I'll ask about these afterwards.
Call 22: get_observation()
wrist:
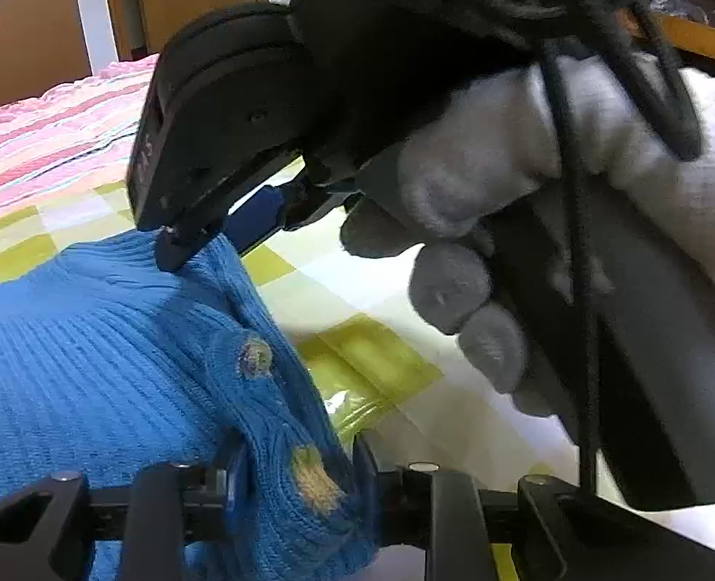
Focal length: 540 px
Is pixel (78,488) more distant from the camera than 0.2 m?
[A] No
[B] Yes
[A]
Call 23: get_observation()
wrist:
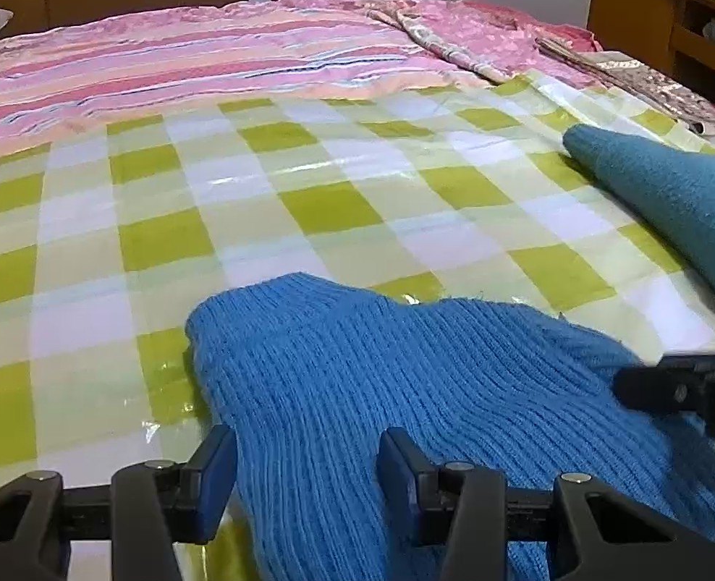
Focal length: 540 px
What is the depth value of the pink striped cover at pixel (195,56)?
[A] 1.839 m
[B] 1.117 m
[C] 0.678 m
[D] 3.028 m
[C]
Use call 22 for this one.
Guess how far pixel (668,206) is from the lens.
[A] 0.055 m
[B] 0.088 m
[B]
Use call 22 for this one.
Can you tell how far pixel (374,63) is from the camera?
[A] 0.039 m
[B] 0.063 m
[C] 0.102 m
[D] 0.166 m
[C]
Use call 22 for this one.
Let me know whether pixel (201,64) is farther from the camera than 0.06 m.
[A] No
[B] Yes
[B]
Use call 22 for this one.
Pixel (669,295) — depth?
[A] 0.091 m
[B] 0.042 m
[A]
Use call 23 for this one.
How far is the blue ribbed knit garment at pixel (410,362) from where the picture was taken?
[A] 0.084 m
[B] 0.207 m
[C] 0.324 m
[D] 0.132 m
[B]
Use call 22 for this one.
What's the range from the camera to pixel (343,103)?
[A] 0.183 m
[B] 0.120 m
[B]
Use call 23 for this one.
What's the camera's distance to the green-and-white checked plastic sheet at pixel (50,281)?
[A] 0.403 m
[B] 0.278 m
[B]
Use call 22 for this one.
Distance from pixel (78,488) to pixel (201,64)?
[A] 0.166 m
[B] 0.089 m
[B]
